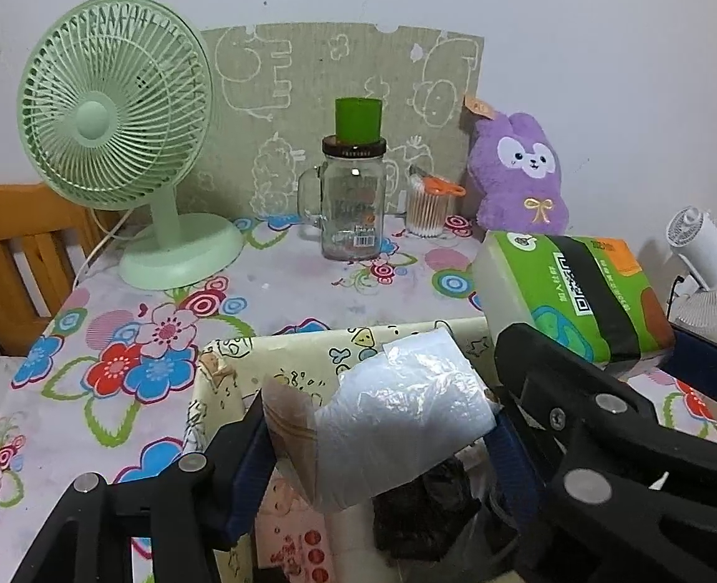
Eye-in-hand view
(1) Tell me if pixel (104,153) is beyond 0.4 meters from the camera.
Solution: no
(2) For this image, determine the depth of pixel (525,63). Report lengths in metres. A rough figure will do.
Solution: It's roughly 0.45 meters from the lens.
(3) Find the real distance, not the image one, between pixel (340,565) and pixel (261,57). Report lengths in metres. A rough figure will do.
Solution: Around 0.53 meters.
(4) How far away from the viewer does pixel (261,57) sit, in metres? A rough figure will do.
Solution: Somewhere near 0.43 meters.
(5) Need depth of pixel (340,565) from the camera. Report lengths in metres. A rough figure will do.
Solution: 0.16 meters or so.
